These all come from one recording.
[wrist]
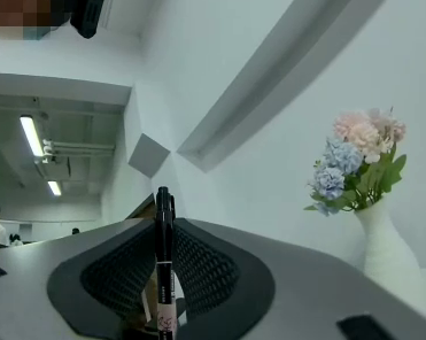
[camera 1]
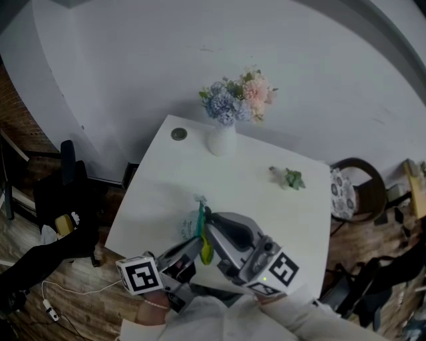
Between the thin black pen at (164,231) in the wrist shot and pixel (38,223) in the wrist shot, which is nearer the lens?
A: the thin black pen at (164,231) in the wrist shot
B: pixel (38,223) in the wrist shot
A
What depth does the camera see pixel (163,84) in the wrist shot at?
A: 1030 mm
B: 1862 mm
A
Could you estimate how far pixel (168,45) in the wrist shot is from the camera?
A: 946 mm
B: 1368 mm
A
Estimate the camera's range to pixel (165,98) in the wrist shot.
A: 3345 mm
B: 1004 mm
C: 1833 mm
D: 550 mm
B
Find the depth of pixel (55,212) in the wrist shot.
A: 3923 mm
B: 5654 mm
A
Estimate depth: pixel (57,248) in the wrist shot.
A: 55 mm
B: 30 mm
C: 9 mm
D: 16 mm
A
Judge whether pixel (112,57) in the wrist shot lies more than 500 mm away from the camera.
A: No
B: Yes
B
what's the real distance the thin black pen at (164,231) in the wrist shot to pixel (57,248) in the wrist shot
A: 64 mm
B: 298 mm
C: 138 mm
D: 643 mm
A
